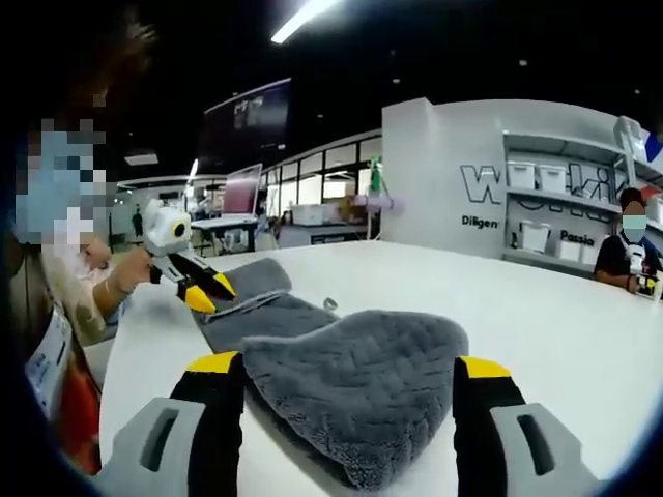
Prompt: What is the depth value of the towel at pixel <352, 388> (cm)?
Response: 14 cm

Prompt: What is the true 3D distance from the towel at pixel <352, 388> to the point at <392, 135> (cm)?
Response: 321 cm

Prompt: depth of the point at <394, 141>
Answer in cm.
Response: 269 cm

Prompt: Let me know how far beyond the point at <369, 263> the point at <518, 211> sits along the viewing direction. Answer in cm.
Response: 115 cm

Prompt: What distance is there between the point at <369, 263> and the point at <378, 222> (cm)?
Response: 249 cm

